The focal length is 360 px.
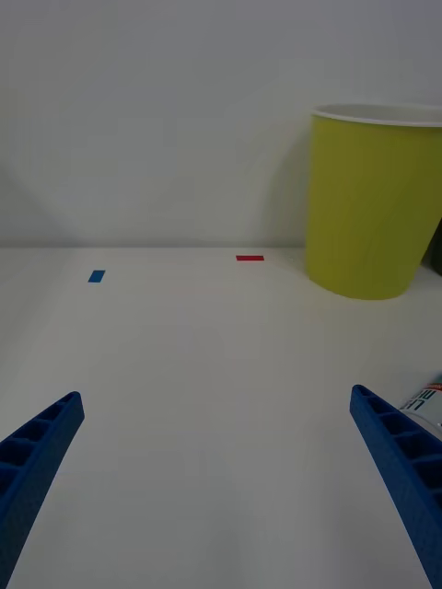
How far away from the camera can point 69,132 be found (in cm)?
53.5

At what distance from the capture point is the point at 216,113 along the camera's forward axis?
1.726 feet

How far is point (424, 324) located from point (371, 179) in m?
0.20

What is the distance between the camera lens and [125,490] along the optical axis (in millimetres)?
266

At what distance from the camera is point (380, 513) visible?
0.841 feet

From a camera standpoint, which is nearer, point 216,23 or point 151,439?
point 151,439

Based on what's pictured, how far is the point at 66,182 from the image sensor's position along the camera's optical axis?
57.6 cm

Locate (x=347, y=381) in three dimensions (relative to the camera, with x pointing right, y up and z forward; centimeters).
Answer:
(13.3, -8.8, 37.4)

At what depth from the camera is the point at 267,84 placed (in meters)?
0.51

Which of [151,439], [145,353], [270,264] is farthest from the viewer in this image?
[270,264]

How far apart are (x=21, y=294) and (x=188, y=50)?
0.41 metres

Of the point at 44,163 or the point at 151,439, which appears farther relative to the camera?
the point at 44,163

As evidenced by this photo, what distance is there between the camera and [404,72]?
1.652 ft

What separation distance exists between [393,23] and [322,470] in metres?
0.55

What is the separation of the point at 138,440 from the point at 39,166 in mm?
467

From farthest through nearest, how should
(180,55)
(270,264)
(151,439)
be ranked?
(270,264) → (180,55) → (151,439)

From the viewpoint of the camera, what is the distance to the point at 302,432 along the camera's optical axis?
317 millimetres

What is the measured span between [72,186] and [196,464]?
0.48m

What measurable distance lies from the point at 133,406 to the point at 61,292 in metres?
0.25

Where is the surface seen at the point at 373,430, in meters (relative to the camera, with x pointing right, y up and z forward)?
(0.055, -0.048, 0.128)

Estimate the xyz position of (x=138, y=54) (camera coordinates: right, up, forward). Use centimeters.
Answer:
(-10.9, 32.7, 48.4)

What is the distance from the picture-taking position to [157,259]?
0.60 metres

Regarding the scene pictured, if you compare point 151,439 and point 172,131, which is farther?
point 172,131
